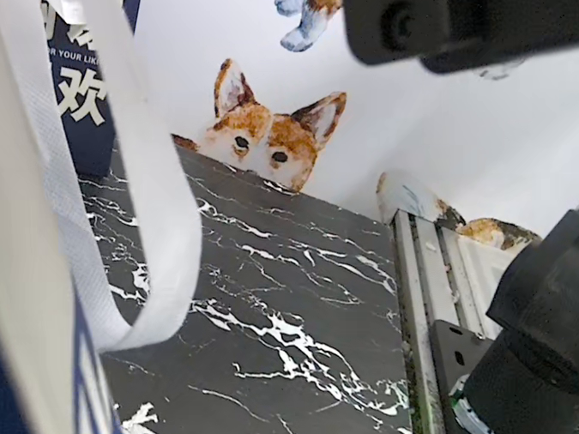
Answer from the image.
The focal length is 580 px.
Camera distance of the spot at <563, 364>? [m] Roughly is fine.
0.39
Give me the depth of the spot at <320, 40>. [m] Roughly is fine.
0.66
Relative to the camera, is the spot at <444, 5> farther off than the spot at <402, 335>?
No
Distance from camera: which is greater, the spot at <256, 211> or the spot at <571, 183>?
spot at <571, 183>
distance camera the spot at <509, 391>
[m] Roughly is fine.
0.42
